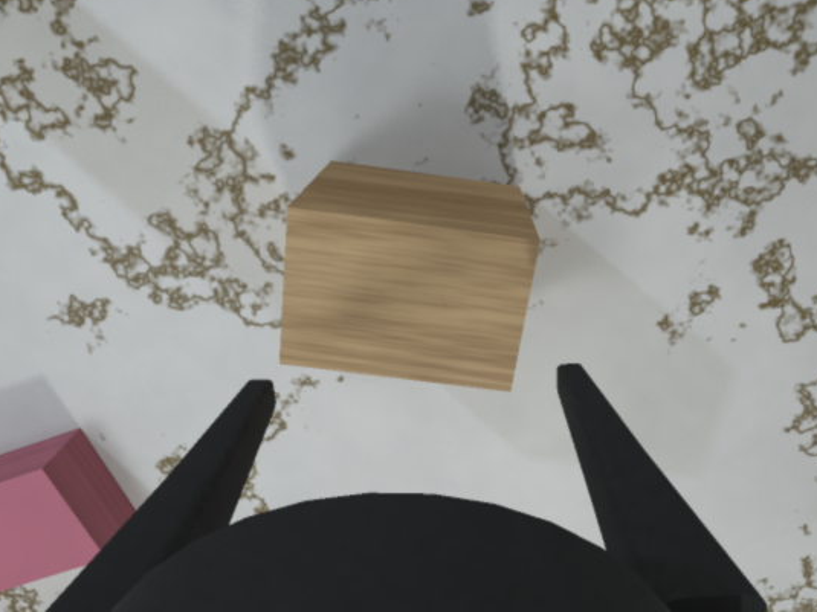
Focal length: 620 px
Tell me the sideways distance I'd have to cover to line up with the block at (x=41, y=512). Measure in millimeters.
left 159 mm

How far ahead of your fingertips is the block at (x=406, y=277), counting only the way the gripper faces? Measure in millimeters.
roughly 25 mm

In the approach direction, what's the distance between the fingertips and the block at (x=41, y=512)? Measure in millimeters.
roughly 68 mm

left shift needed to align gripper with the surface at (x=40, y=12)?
yes

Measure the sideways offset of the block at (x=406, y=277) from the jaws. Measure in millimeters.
left 3 mm

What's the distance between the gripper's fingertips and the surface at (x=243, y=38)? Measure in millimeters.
roughly 141 mm

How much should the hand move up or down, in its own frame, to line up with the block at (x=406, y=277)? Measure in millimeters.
up 21 mm

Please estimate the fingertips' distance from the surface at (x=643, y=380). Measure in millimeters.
roughly 139 mm

